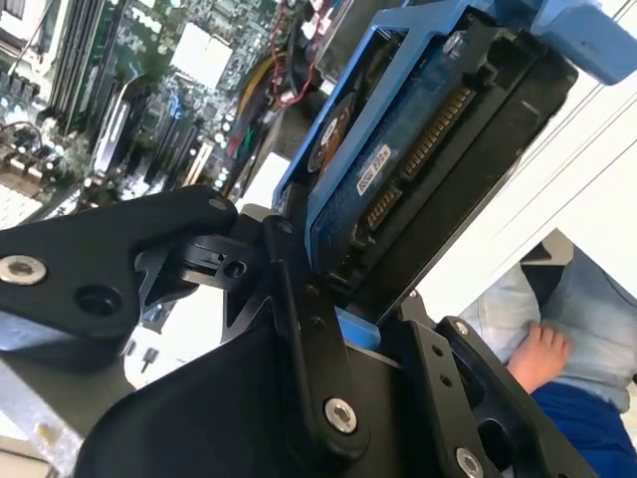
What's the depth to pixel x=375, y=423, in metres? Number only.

0.080

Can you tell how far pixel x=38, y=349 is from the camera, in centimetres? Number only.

6.5

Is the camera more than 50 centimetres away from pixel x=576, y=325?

Yes

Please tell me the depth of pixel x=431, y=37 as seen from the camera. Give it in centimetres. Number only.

11.1

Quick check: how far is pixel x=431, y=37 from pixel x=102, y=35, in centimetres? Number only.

35.9

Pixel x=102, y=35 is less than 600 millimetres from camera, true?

Yes

